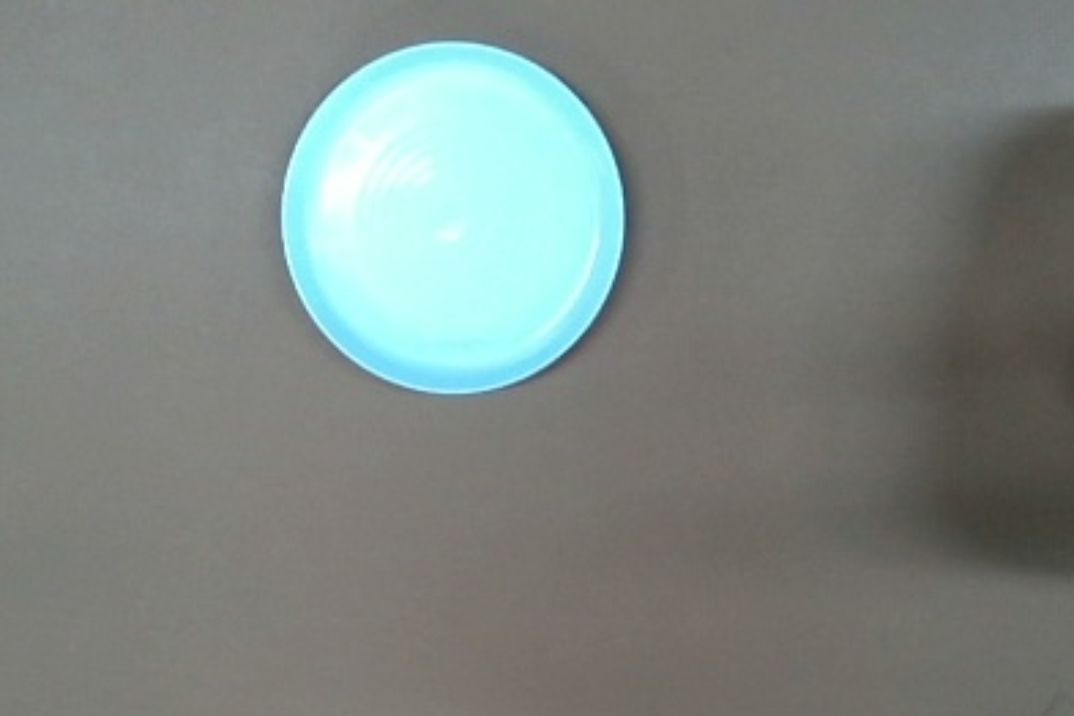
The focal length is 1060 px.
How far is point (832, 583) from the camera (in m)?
0.615
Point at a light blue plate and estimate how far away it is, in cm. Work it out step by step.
Position in the image: (452, 184)
Edges: (452, 42), (452, 392)
Span in pixels = 392 − 42 = 350 px
True span ≈ 18.5 cm
Depth = focal length × true span / span in pixels = 1060 × 18.5 / 350 = 56.0 cm
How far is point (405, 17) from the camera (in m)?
0.566
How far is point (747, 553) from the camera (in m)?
0.615
